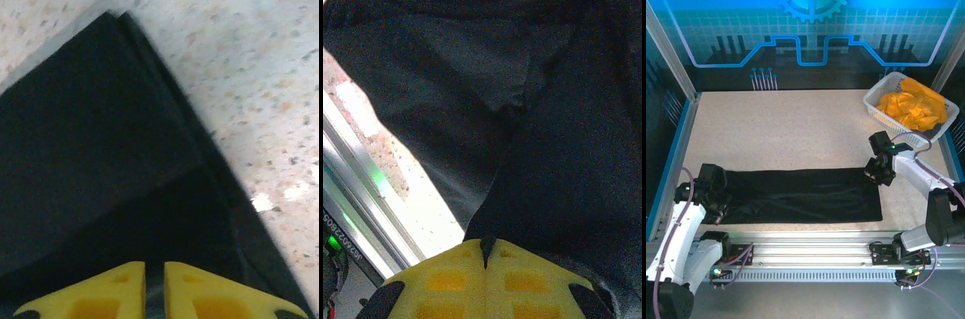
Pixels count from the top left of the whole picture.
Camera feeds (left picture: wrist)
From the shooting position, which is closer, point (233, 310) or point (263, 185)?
point (233, 310)

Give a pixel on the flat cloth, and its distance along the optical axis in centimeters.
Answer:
(52, 165), 13.7 centimeters

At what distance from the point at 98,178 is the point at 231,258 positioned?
6.8 centimetres

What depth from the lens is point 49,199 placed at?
142mm

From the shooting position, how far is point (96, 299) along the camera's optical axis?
0.229ft

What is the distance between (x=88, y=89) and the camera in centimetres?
12.6

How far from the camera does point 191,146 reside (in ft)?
0.42

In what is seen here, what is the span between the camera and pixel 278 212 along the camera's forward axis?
13.9 cm

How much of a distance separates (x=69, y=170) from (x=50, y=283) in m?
0.06

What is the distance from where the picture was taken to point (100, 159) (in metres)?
0.13

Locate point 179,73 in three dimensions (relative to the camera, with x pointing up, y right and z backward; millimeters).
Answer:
(34, 8, -124)

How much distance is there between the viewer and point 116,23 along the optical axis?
0.393 feet

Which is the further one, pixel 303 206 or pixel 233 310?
pixel 303 206

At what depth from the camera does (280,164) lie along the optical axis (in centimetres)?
13.2

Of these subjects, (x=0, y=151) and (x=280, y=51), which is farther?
(x=0, y=151)

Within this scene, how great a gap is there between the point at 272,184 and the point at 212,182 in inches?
1.04

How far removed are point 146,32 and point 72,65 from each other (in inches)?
1.26

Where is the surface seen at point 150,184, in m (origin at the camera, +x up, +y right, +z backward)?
(-0.010, -0.004, -0.135)
